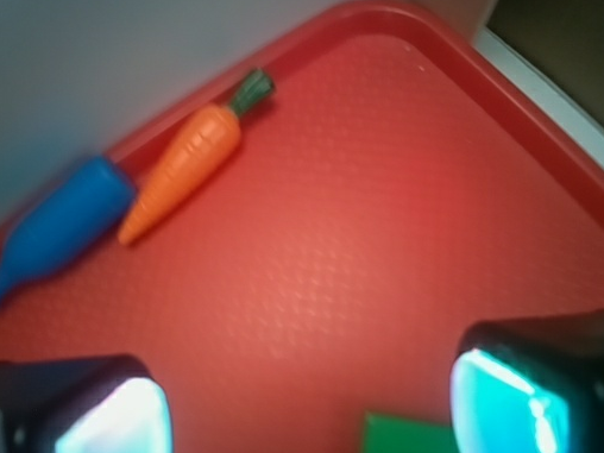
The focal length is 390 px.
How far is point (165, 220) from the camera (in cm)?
23.8
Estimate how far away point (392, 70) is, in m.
0.263
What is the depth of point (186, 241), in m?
0.234
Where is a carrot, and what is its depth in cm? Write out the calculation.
Location: (207, 140)
Edge pixels: (121, 225), (269, 77)
Apparent size = sqrt((269 - 121)**2 + (225 - 77)**2) = 209 px
Real size ~ 12.6 cm
Depth = focal length * real size / apparent size = 390 * 12.6 / 209 = 23.5 cm
